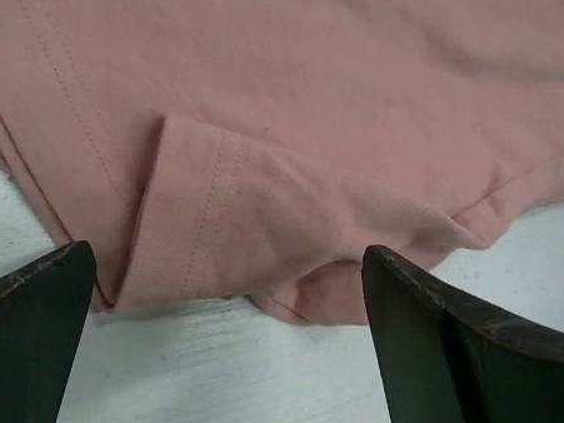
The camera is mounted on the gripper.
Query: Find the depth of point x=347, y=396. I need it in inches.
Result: About 8.6 inches.
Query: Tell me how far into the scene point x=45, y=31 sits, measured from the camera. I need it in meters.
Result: About 0.145 meters.
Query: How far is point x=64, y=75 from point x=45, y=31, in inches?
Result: About 0.6 inches.
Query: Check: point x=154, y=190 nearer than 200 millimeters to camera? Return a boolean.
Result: True
